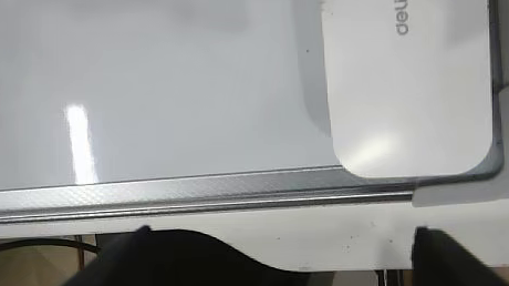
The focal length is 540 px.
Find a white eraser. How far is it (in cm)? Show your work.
Location: (407, 41)
Endpoints: (324, 43), (490, 37)
Size in the image = sqrt((490 - 324)**2 + (43 - 37)**2) = 166 px
Real size ~ 6.1 cm
Depth = focal length * real size / size in the image = 540 * 6.1 / 166 = 19.8 cm
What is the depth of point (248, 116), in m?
0.25
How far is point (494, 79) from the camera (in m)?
0.22
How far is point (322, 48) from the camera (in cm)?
24.2
